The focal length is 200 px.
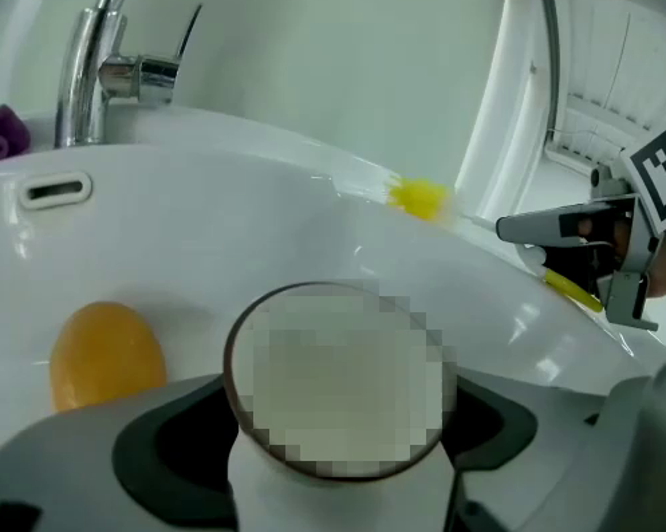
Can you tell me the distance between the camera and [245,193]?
0.541 feet

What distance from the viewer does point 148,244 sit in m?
0.110

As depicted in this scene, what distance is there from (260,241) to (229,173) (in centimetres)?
6.8

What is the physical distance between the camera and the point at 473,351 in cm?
18.4

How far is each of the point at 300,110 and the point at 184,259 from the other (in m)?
0.379

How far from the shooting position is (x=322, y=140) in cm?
41.4

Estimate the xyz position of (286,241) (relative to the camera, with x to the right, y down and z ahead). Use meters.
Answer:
(-0.045, -0.023, 0.191)

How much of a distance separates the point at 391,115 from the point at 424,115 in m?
0.148

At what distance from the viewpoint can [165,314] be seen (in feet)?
0.409

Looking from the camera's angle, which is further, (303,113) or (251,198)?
(303,113)

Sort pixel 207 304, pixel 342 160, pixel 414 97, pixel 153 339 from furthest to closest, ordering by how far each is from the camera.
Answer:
pixel 414 97
pixel 342 160
pixel 207 304
pixel 153 339

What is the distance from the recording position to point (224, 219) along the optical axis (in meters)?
0.151

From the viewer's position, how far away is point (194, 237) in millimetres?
135

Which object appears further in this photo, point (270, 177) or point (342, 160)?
point (342, 160)

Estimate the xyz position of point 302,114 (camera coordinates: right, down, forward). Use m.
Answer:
(-0.062, -0.307, 0.357)

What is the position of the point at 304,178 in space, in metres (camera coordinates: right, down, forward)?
(-0.030, -0.092, 0.205)

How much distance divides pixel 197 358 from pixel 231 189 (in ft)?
0.452

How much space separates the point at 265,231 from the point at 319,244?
62mm

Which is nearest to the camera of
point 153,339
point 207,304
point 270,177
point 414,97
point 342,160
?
point 153,339

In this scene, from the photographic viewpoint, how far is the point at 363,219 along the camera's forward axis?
0.799 feet

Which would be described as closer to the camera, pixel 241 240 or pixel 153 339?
pixel 153 339

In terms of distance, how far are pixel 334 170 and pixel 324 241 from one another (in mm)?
147

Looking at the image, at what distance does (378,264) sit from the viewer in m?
0.239
